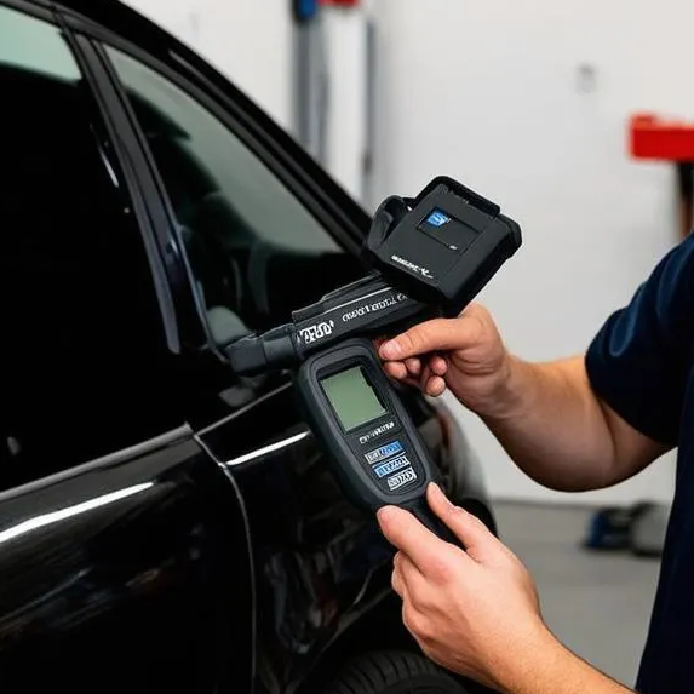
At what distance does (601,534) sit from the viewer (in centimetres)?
455

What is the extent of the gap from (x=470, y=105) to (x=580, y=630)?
1998 millimetres

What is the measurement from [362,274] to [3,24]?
2.17ft

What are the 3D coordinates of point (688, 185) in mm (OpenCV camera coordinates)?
(1062, -501, 4556)

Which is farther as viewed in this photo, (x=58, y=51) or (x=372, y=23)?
(x=372, y=23)

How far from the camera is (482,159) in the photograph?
16.5ft

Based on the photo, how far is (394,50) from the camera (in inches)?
200

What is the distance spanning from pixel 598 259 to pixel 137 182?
3.39 metres

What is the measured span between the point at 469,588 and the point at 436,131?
3965 millimetres

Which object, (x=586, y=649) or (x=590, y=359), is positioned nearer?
(x=590, y=359)

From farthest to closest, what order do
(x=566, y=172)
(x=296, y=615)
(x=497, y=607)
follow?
(x=566, y=172) > (x=296, y=615) > (x=497, y=607)

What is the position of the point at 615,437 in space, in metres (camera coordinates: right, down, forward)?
(0.31, 0.11, 1.72)

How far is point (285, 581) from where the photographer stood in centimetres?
172

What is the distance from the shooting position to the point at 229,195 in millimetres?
2042

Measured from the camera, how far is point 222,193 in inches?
80.1

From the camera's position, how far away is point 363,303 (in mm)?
1424

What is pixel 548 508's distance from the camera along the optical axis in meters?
5.03

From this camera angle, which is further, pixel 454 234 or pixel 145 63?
pixel 145 63

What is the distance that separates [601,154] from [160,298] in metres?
3.40

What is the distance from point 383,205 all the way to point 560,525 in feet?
11.4

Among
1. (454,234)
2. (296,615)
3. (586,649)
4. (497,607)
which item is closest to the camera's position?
(497,607)

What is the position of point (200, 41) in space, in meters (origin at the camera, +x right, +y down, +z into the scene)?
(-0.50, -1.04, 5.03)

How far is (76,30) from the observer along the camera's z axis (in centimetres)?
174
